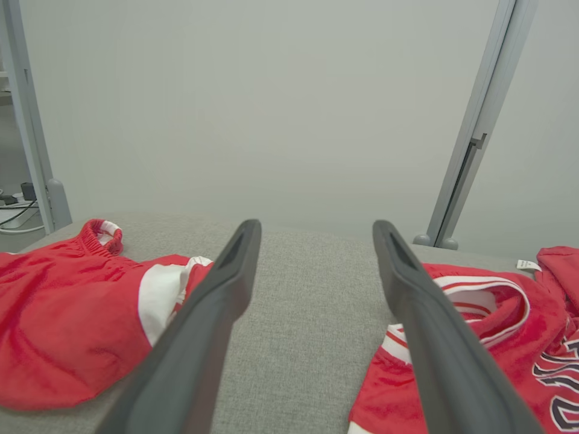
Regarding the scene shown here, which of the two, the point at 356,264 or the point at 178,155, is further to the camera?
the point at 178,155

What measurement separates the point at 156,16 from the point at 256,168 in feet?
1.185

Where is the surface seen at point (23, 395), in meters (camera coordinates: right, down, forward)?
(-0.159, 0.107, 0.187)

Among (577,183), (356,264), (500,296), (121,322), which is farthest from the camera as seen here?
(577,183)

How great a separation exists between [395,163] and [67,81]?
759mm

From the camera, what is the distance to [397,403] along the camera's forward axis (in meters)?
0.194

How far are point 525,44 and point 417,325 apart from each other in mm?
694

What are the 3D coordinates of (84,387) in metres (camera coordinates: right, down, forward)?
(-0.123, 0.104, 0.190)

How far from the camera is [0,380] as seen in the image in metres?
0.192

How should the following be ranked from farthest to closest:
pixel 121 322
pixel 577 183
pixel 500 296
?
pixel 577 183
pixel 500 296
pixel 121 322

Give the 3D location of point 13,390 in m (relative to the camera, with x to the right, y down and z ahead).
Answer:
(-0.166, 0.105, 0.189)

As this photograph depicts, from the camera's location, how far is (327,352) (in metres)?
0.239

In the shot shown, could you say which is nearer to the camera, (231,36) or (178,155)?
(231,36)

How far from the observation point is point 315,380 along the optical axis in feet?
0.717

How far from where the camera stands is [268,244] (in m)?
0.388

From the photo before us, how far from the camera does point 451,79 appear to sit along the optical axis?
546 millimetres

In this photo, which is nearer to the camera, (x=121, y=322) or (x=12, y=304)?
(x=121, y=322)

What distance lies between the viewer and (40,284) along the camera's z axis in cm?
25.4

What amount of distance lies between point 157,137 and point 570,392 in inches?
31.43

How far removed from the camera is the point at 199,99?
2.169 feet

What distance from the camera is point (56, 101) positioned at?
72.7 centimetres

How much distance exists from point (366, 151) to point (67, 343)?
0.583 meters

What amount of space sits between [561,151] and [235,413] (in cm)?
76.1
